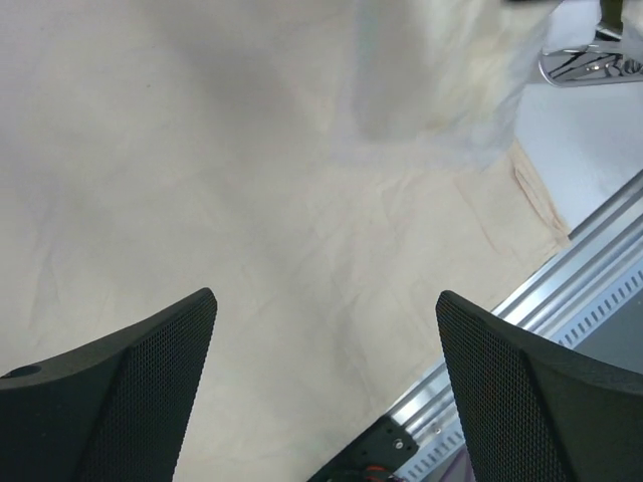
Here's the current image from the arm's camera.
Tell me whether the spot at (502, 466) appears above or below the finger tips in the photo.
In the photo, the spot at (502, 466) is below the finger tips.
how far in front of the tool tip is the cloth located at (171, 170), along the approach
Something like 184 millimeters.
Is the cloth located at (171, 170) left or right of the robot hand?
Should be left.
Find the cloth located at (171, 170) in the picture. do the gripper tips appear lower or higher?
The gripper tips are lower in the picture.
